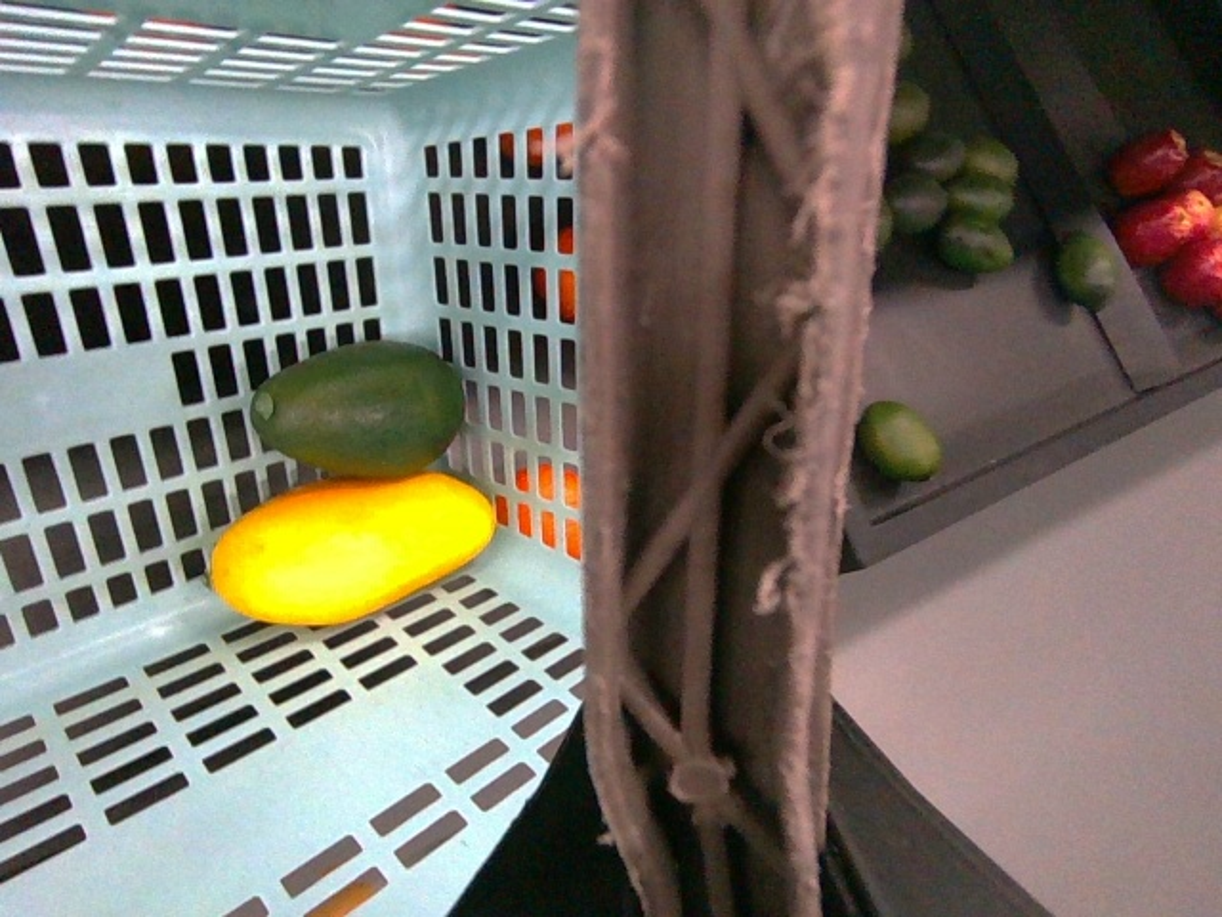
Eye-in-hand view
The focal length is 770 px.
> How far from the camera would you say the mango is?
It's about 29 cm away.
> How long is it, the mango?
It measures roughly 11 cm.
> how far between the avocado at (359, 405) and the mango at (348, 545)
5 cm or so.
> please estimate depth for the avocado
That's 29 cm.
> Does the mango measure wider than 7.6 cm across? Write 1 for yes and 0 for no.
0
